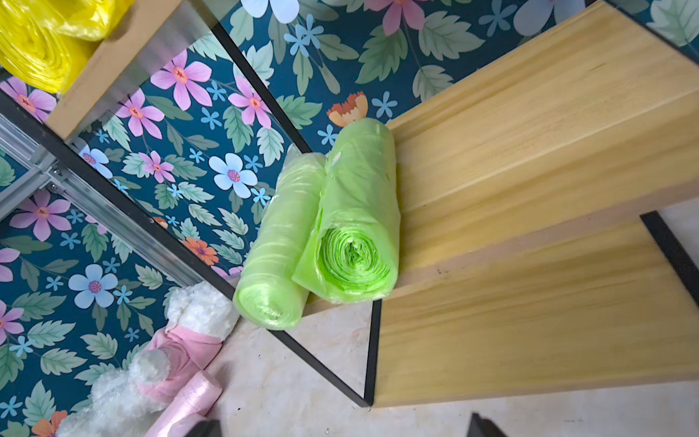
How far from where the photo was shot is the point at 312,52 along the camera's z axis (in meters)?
0.440

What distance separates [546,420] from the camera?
0.264 meters

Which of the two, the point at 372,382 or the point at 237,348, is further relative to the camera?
the point at 237,348

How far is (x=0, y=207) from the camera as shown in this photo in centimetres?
57.9

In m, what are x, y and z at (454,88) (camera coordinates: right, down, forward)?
(0.095, -0.110, 0.326)

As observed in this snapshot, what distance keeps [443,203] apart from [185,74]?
1.442 ft

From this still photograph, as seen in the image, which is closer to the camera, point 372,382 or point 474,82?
point 474,82

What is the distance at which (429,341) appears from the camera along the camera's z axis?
1.157 feet

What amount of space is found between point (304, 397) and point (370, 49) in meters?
0.407

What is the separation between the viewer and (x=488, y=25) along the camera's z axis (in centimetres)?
38.6

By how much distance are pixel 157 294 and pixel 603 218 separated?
0.867 m

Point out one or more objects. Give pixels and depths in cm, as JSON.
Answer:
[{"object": "shelf", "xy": [568, 122], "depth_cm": 21.0}]

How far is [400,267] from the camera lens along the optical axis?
0.686 ft

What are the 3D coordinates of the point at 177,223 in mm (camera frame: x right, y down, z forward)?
(-376, 11, 725)

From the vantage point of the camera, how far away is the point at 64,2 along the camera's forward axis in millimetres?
134

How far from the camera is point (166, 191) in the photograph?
0.663 metres

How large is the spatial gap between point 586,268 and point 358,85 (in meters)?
0.320

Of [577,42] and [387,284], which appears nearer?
[387,284]
